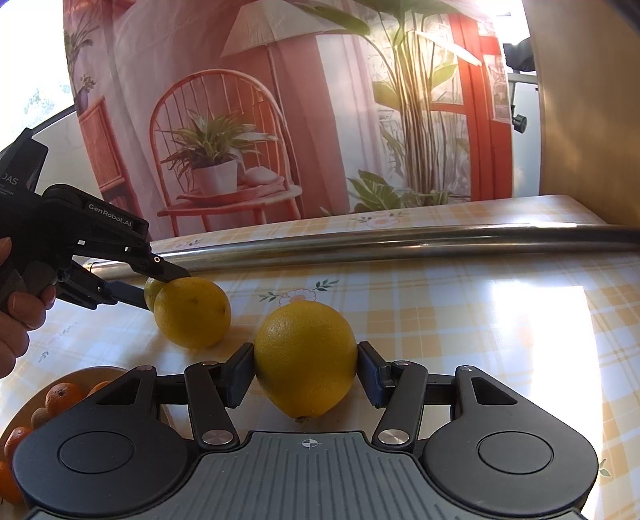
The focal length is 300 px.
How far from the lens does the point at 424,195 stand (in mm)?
605

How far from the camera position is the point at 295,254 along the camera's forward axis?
0.932ft

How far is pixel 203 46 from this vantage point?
51.6 cm

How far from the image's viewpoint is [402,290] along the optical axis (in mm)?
227

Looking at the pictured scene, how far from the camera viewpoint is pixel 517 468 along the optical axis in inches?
1.52

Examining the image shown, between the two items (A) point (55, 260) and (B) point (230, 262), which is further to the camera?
(B) point (230, 262)

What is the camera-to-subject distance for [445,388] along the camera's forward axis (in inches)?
3.31

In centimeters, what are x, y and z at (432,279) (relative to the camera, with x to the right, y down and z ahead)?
(10.3, 0.0, 23.0)

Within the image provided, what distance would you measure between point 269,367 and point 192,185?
0.762 m

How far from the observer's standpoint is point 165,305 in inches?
7.84

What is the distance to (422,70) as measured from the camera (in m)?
0.453

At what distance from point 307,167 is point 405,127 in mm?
241

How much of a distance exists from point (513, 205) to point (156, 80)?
33.13 inches

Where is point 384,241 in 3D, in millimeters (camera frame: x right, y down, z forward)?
(69, -33, 258)

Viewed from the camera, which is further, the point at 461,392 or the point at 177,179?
the point at 177,179

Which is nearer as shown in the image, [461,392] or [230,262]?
[461,392]

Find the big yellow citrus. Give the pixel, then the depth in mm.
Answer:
(305,358), 117 mm

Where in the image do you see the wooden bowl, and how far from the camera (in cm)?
(85, 374), 17.2 cm

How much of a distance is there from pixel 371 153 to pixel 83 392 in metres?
0.638
